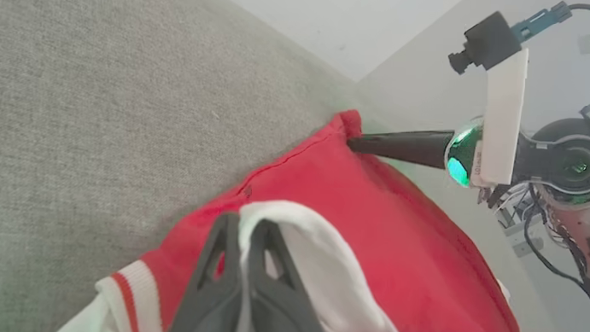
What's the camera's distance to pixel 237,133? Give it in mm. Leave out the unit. 231
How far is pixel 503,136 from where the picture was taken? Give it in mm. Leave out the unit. 282
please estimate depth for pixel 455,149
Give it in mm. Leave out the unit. 301
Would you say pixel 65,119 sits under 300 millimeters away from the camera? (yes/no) Yes
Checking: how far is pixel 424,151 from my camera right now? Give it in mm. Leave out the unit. 313
